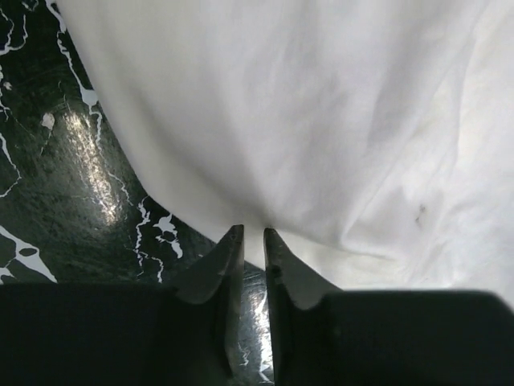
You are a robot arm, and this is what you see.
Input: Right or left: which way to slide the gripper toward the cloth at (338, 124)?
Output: right
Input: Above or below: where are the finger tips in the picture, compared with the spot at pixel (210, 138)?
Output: below
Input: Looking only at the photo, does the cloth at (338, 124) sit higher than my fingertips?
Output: yes
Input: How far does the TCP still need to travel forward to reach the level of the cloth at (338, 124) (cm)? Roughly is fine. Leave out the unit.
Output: 2
